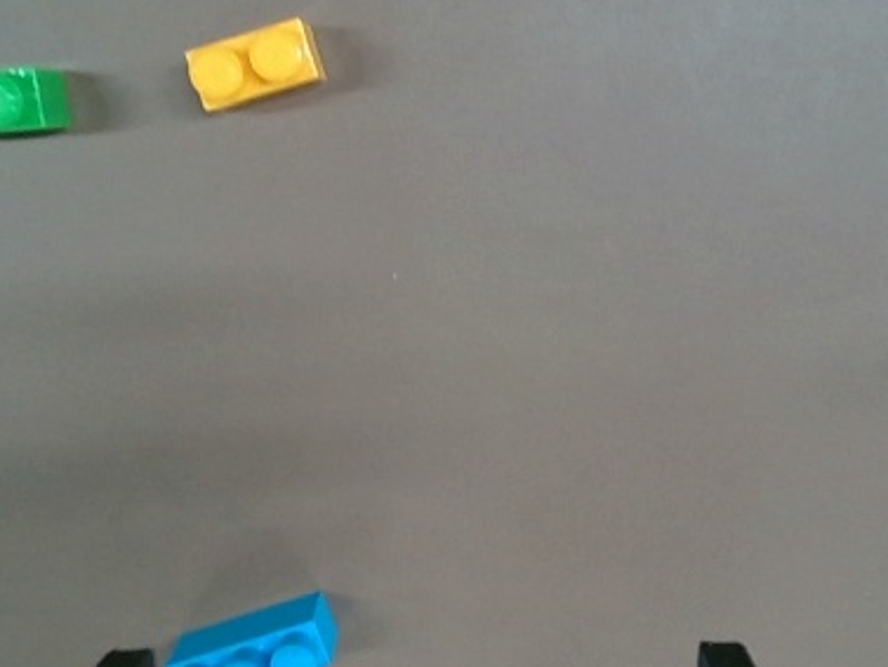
Question: Which vertical direction in the image is the block at (281, 642) from the green brick at (8, 100)? Answer up or down.
Answer: down

Question: right or left: gripper position relative to the block at (281, 642) in the photo?
Answer: right

Question: In the frame, is the block at (281, 642) to the right or to the left of the green brick at (8, 100)?
Answer: right

